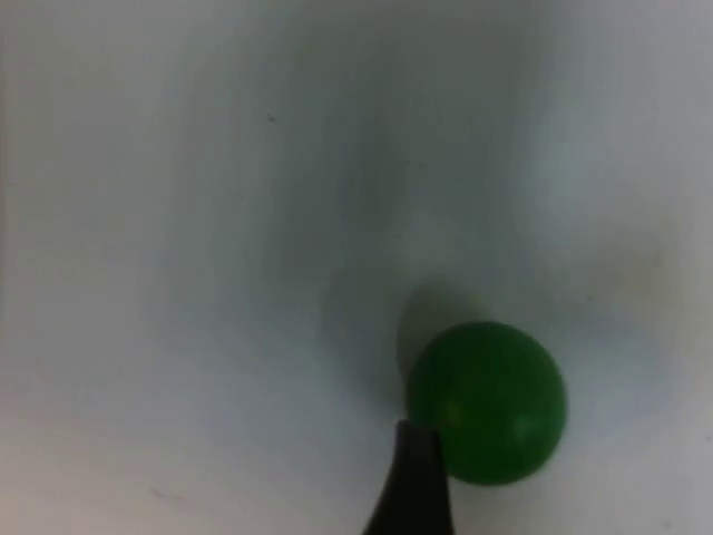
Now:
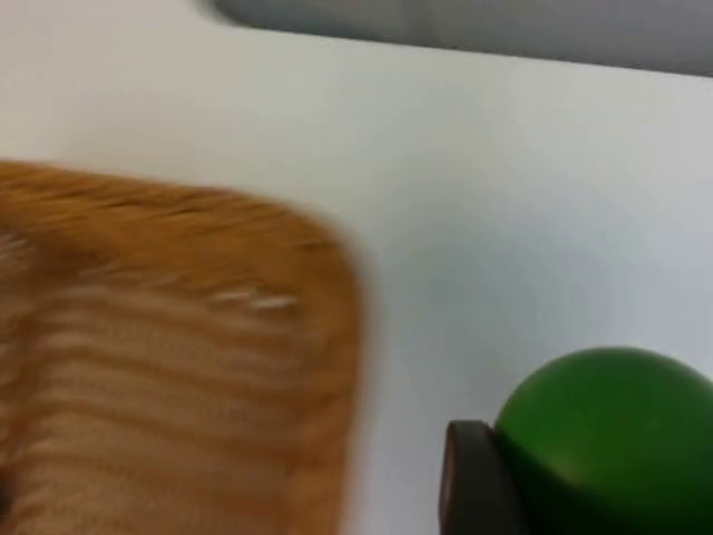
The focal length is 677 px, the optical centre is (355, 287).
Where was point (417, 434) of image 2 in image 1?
out of view
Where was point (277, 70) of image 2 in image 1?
out of view
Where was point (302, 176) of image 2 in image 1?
out of view
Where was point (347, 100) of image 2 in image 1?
out of view
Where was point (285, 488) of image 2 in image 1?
out of view
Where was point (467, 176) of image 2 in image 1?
out of view
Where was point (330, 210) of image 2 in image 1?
out of view
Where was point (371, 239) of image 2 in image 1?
out of view
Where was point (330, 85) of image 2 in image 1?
out of view
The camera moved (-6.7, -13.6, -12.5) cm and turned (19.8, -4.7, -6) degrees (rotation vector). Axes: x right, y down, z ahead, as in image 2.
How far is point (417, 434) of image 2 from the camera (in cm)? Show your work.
Match in image 1: out of view, so can't triangulate
Depth by eye ≈ 36.4 cm
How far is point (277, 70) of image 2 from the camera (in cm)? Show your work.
Match in image 1: out of view, so can't triangulate
Depth by eye ≈ 42.4 cm
